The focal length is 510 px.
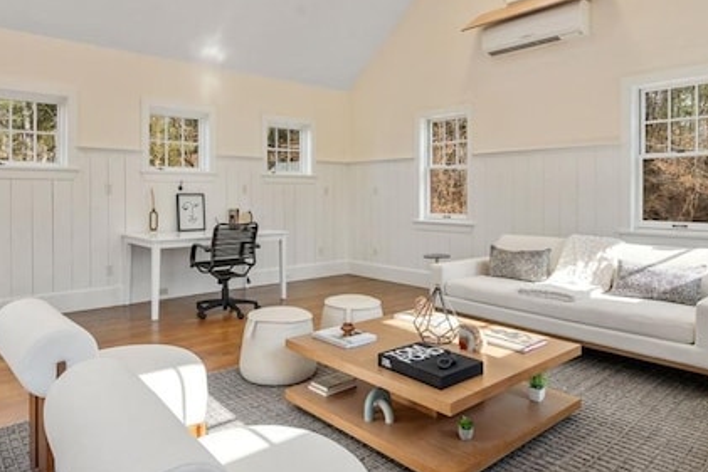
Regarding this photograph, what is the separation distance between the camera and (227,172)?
599 cm

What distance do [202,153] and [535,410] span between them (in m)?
4.56

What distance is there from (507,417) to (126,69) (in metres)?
4.78

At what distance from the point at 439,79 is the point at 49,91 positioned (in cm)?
411

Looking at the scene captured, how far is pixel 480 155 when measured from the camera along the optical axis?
5515 millimetres

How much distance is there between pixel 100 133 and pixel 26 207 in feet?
3.18

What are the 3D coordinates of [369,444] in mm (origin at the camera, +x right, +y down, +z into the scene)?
(64, 923, 2355)

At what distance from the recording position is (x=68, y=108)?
476cm

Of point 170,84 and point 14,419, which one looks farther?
point 170,84

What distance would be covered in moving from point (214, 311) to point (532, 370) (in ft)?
11.2

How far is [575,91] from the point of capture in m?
4.68

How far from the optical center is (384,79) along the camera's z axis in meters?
6.59

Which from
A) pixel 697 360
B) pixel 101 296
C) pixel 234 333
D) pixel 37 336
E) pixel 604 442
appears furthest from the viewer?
pixel 101 296

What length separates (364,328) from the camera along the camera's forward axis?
3113 millimetres

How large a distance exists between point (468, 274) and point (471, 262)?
0.13m

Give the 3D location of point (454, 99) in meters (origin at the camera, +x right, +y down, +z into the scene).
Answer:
(1.15, -1.58, 5.73)

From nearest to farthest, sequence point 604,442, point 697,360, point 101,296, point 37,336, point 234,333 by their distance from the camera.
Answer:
point 37,336 < point 604,442 < point 697,360 < point 234,333 < point 101,296

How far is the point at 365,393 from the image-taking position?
2.85m

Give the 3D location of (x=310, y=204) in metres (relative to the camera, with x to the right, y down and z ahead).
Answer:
(-0.60, -0.45, 6.83)

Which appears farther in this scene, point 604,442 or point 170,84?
point 170,84

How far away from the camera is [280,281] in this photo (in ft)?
19.5

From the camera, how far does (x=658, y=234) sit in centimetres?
430

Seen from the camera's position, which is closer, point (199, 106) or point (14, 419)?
point (14, 419)
